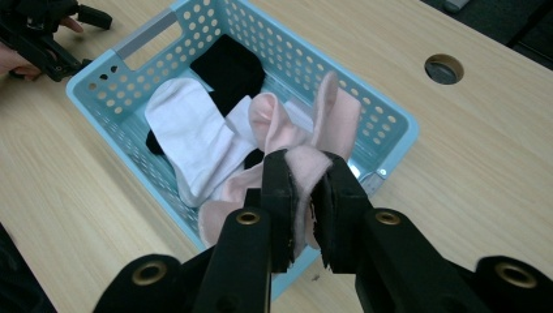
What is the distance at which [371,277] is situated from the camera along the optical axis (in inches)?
2.70

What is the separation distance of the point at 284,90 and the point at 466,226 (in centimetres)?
25.6

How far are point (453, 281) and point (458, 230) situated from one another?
11.72 inches

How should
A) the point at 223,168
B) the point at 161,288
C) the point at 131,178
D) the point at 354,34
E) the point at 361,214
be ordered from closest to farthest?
the point at 161,288, the point at 361,214, the point at 223,168, the point at 131,178, the point at 354,34

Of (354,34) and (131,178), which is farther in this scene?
(354,34)

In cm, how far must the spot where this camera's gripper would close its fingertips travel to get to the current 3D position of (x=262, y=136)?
18.0

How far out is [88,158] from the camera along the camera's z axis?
0.35 m

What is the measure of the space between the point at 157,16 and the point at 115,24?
16.7 cm

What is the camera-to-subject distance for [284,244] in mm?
78

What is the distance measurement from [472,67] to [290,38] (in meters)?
0.25

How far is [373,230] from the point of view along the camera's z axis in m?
0.07

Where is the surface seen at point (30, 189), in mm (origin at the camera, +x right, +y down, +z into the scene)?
(-294, 40, 337)

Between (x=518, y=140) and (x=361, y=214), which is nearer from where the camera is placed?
(x=361, y=214)

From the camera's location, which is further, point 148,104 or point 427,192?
point 148,104

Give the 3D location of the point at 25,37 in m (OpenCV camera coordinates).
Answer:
(-0.280, -0.133, 0.316)

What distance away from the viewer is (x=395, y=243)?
0.06 metres

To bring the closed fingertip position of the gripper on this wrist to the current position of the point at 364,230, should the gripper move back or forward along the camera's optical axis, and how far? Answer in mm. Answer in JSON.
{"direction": "back", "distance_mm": 43}

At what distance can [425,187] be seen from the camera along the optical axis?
314mm

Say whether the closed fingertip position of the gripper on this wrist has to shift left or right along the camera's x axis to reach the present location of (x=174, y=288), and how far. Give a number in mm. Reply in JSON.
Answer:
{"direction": "left", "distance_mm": 28}

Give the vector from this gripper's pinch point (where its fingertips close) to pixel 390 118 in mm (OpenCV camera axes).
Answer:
(101, -43, 158)

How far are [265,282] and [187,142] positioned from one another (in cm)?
29.6

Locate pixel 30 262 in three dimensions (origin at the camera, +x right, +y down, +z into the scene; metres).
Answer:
(-0.267, 0.116, 0.307)

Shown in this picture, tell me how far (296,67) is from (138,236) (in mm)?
260

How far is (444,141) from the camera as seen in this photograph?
1.089 feet

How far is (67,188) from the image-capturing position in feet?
1.10

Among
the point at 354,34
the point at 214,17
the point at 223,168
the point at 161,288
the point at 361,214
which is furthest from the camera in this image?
the point at 354,34

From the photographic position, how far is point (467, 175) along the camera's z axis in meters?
0.32
